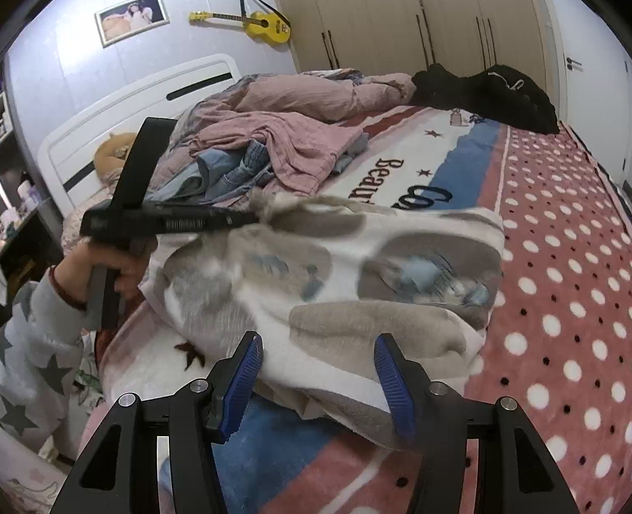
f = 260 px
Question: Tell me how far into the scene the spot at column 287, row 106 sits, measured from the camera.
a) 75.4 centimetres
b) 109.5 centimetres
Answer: a

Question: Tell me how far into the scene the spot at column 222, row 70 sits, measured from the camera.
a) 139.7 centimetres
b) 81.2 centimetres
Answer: a

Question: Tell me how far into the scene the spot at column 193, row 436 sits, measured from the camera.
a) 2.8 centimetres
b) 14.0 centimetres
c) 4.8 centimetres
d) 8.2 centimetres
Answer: c

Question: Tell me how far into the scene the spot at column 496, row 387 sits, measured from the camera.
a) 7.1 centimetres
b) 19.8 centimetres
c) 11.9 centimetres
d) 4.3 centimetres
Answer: c

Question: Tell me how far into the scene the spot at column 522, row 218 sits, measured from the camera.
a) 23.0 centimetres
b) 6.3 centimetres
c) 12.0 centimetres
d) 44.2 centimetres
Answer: a

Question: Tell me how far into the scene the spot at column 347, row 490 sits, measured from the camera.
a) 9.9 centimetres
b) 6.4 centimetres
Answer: a

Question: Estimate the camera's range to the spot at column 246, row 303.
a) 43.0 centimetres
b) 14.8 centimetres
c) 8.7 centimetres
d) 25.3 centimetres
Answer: b

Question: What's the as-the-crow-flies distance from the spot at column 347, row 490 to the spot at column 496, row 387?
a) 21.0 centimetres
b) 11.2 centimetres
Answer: b

